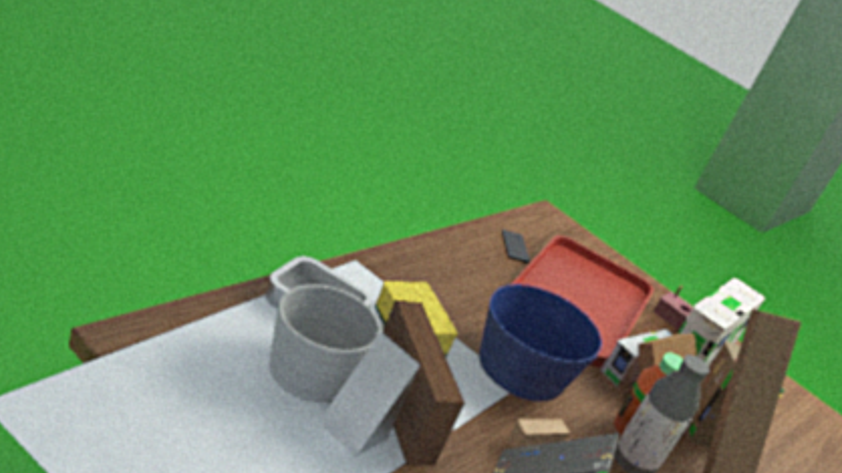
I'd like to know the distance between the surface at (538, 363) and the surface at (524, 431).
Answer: 9 cm
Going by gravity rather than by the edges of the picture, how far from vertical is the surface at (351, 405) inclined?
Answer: 25°
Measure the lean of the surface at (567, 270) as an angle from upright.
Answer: 90°
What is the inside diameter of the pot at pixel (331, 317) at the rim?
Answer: 11 cm
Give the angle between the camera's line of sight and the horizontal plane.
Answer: 29°
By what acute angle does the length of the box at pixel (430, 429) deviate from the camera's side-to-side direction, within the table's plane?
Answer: 74°
